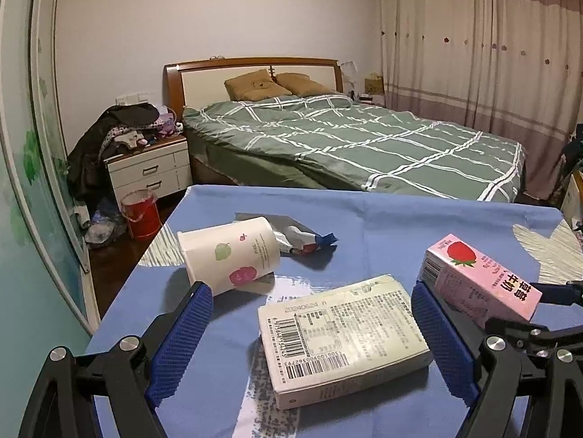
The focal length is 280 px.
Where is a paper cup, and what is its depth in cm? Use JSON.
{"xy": [226, 257], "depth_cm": 22.4}
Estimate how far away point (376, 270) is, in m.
0.275
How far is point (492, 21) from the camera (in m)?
1.903
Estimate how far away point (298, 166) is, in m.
1.102
